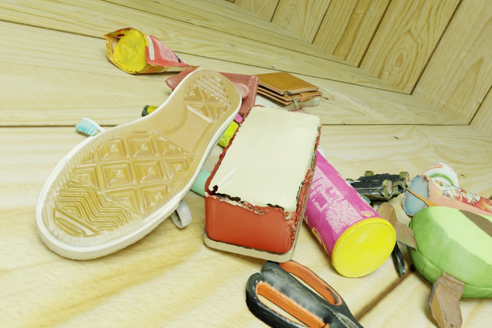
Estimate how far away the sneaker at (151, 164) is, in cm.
41.1
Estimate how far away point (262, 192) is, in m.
0.41
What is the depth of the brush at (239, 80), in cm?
73.0
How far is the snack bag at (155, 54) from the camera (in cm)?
85.5
